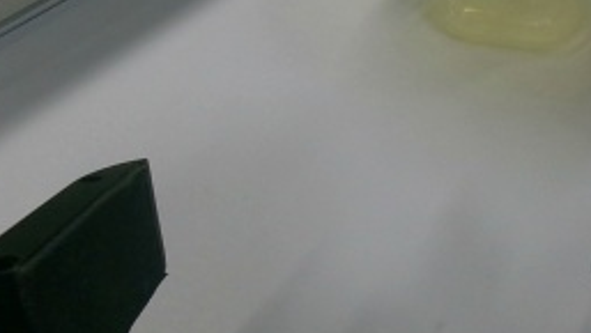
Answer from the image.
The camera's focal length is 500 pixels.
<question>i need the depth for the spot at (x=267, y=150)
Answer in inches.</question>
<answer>Estimated at 6.6in.</answer>
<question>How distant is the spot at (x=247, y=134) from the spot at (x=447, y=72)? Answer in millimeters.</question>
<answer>Around 77mm, point to point.</answer>
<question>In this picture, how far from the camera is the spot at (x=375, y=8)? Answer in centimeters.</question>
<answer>Roughly 20.5cm.</answer>
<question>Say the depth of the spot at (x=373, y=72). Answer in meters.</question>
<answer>About 0.184m.</answer>
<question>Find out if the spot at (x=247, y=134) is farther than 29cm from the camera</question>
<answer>Nope.</answer>
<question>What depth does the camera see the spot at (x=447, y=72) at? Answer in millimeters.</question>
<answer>About 182mm from the camera.</answer>
